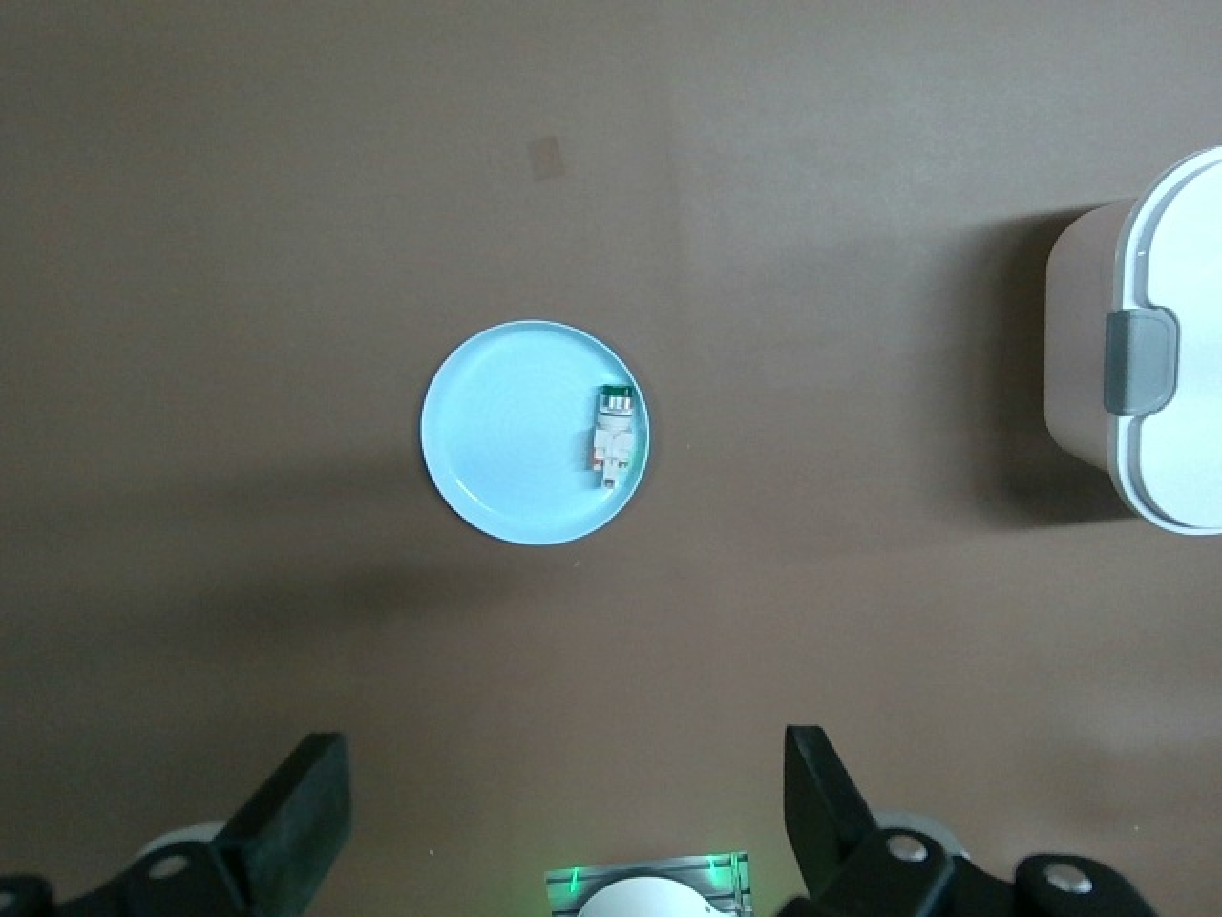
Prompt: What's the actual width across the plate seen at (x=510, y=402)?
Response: The physical width of the plate seen at (x=510, y=402) comes out to 0.185 m.

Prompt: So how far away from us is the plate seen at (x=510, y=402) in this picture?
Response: The range from the camera to the plate seen at (x=510, y=402) is 0.608 m.

